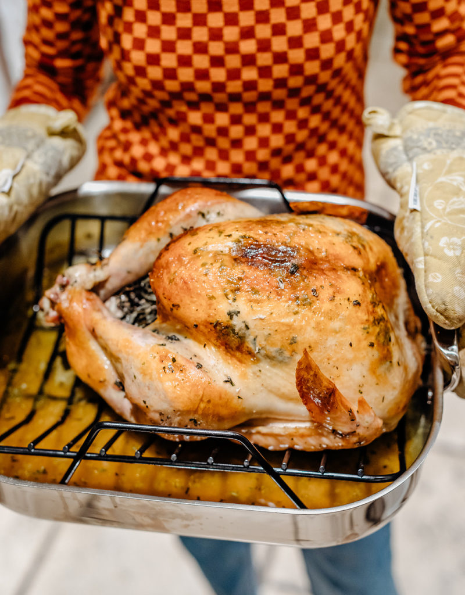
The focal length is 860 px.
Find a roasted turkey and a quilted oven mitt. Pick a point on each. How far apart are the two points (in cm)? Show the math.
Roasted turkey: pixel (249, 325), depth ≈ 75.0 cm
Quilted oven mitt: pixel (427, 201), depth ≈ 78.5 cm
Offset across the image ≈ 19.8 cm
Depth offset = 78.5 - 75.0 = 3.5 cm
Distance = sqrt(offset across the image^2 + depth offset^2) = sqrt(19.8^2 + 3.5^2) = 20.1 cm
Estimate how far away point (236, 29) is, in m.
0.878
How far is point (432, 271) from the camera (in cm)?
74.0
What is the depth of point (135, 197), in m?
0.952
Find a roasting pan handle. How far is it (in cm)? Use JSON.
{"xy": [447, 353], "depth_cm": 73.9}
